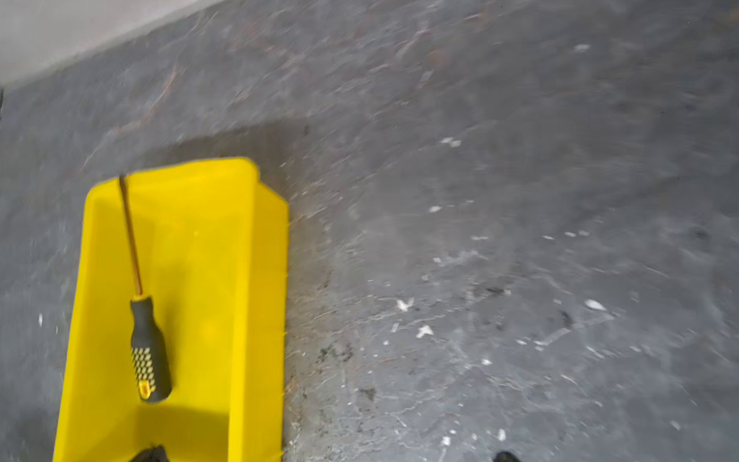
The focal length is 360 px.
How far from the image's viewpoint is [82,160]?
0.429 meters

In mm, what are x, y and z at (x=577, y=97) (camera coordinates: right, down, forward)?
(153, -92, 300)

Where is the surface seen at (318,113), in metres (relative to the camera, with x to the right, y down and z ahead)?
(-0.052, -0.105, 0.357)

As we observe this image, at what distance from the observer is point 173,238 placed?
1.167 ft

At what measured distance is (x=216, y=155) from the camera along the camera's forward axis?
376 millimetres

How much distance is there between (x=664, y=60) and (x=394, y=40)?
0.665 ft

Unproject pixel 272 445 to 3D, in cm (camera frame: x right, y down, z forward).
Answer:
(-8.0, 16.3, 27.7)

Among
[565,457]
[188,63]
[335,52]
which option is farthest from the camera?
[188,63]

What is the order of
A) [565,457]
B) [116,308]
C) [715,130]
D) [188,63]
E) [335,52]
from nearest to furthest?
[565,457] → [715,130] → [116,308] → [335,52] → [188,63]

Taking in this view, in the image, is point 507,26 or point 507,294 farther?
point 507,26

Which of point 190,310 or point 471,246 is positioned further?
point 190,310

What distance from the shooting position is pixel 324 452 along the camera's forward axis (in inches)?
11.00

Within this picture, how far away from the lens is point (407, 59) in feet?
1.136

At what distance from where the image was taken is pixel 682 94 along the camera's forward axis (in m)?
0.283

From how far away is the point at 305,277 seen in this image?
12.51 inches

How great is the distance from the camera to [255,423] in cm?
25.9

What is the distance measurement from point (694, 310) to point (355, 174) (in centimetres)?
25.0

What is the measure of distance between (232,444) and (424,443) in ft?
0.452

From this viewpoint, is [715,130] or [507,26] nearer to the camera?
[715,130]

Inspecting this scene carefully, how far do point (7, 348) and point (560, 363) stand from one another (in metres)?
0.593

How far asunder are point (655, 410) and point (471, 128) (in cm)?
21.9

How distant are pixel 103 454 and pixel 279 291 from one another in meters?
0.205

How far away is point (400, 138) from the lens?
1.078 feet
